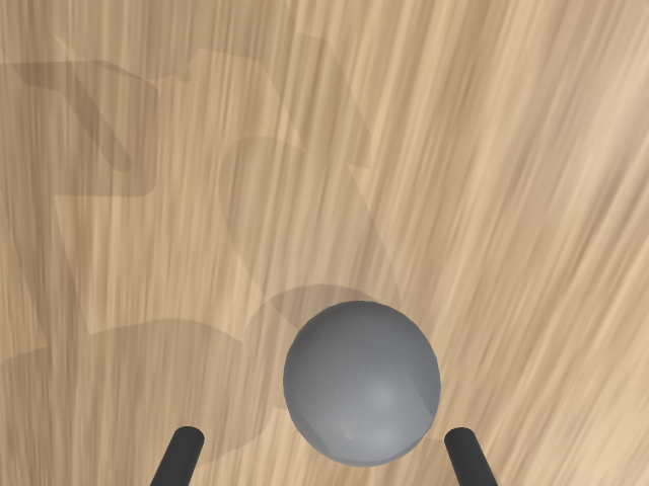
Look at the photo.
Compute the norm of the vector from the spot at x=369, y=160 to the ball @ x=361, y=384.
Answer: 8.1 centimetres
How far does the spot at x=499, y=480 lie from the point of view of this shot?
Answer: 17.9 centimetres
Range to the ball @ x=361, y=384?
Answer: 11.8 centimetres
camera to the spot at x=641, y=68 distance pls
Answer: 12.6 centimetres
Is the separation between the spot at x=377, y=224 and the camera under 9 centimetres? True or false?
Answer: False
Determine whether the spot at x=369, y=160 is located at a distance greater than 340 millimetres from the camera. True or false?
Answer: False
